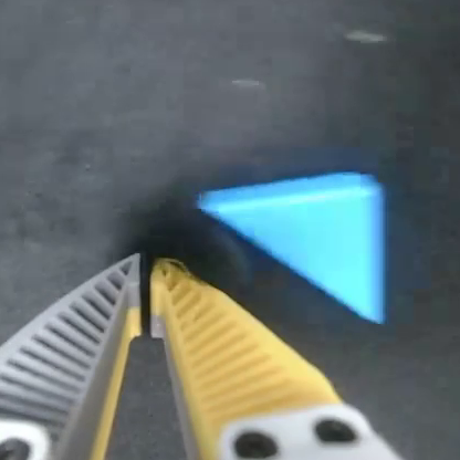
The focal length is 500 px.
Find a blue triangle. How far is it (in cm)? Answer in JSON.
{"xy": [316, 231], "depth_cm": 12.3}
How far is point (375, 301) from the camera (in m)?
0.130
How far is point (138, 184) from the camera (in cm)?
12.0
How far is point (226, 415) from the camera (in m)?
0.082
